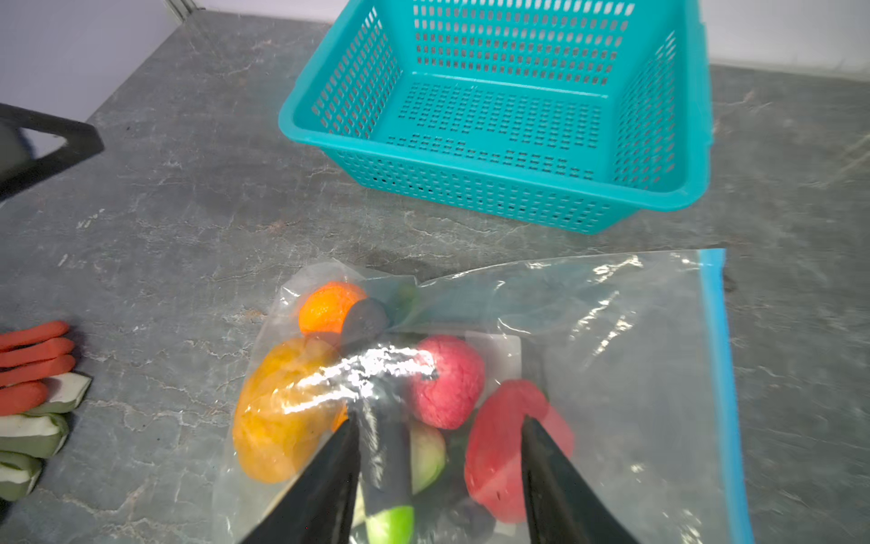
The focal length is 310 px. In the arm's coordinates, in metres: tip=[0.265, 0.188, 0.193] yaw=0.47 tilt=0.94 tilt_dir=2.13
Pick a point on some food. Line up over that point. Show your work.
Food: at (445, 393)
Where the gripper would land: (459, 430)
Gap right in the picture ≈ -0.008 m
Gap up in the picture ≈ 0.022 m
Picture right, in the arm's axes = (cos(yaw), sin(yaw)) = (cos(0.47), sin(0.47)) = (0.892, 0.453)
Picture up, in the arm's axes = (-sin(yaw), cos(yaw)) = (-0.453, 0.892)
Move = gap right × picture right + gap up × picture up = -0.008 × (0.892, 0.453) + 0.022 × (-0.453, 0.892) = (-0.017, 0.016) m
Goal = tip + move = (0.265, 0.188) + (-0.017, 0.016) = (0.248, 0.204) m
Distance to move = √((-0.017)² + 0.016²) = 0.023 m
Lined up already (within 0.02 m)? 0.023 ≥ 0.02, so no
